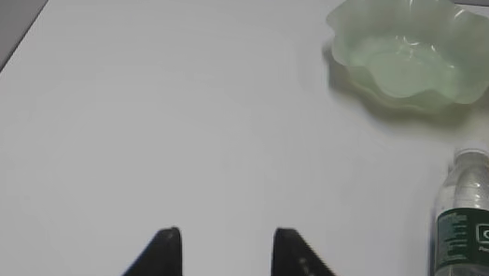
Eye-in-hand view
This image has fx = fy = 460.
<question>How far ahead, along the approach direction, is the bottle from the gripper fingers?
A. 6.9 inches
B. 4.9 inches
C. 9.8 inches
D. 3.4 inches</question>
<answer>A</answer>
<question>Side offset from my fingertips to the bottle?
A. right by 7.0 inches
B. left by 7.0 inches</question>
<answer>A</answer>
